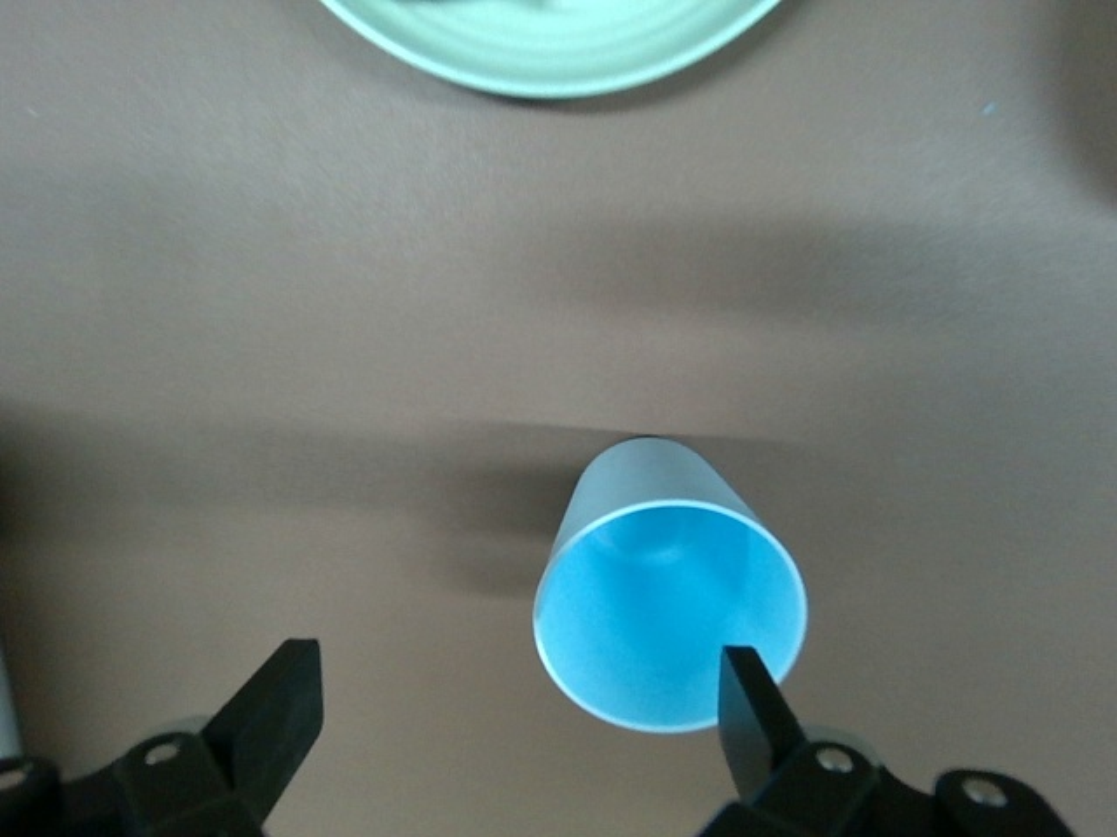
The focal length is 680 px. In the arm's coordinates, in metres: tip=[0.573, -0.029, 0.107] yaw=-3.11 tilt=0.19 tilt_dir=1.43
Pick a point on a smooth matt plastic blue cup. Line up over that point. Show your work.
Smooth matt plastic blue cup: pixel (665, 574)
Where the gripper would land: (530, 616)
Gap right in the image ≈ 0.047 m
Gap up in the image ≈ -0.027 m (measured parallel to the ground, though from here the point appears above the landing spot)
Image right, in the arm's axes = (cos(yaw), sin(yaw)) = (cos(-3.11), sin(-3.11)) = (-1.000, -0.032)
Image up, in the arm's axes = (-sin(yaw), cos(yaw)) = (0.032, -1.000)
Move = gap right × image right + gap up × image up = 0.047 × (-1.000, -0.032) + (-0.027) × (0.032, -1.000) = (-0.048, 0.025) m
Goal = tip + move = (0.573, -0.029) + (-0.048, 0.025) = (0.525, -0.004) m
Distance to move = √((-0.048)² + 0.025²) = 0.054 m
Lined up before moving (within 0.02 m)? 0.054 ≥ 0.02, so no
